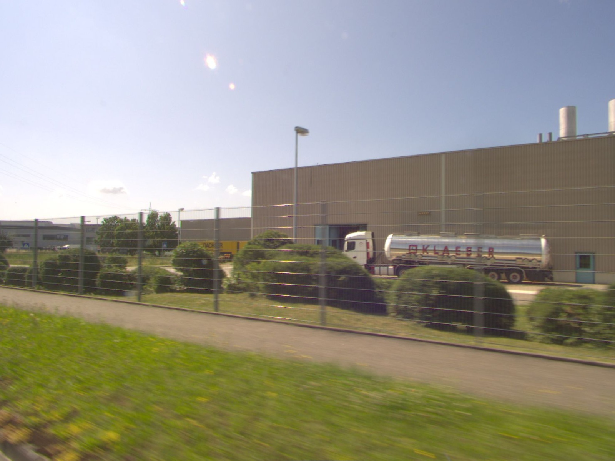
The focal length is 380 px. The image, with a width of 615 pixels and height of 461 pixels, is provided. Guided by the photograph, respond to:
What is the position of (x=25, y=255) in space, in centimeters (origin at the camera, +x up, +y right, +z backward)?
(-76, -886, -1217)

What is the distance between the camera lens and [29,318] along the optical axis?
642 centimetres

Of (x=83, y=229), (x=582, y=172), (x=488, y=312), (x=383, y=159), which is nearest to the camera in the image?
(x=488, y=312)

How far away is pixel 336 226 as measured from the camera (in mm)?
37786

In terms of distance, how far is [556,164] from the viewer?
27.8 m

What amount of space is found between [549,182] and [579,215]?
10.1 feet

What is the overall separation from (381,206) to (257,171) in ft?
48.4

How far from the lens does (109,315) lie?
7490 millimetres

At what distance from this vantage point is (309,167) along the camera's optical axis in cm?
3836

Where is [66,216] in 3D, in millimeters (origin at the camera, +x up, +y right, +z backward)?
(384, -6863, -11027)

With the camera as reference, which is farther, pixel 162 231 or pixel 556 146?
pixel 556 146

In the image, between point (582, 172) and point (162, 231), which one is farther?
point (582, 172)

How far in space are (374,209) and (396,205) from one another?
80.9 inches

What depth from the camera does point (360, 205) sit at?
35.4m

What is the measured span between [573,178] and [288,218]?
24.9m

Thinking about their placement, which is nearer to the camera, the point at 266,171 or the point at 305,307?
the point at 305,307

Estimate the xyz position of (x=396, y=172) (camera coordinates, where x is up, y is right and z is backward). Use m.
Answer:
(5.05, 8.02, -33.91)

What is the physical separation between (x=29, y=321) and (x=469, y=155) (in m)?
31.3

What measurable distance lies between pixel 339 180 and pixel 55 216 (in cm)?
2782

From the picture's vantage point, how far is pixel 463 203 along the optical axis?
101ft

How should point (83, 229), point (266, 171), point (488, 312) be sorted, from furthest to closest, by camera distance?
point (266, 171) > point (83, 229) > point (488, 312)

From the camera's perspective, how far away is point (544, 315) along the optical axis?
7492 mm

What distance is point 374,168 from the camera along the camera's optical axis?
34937 millimetres
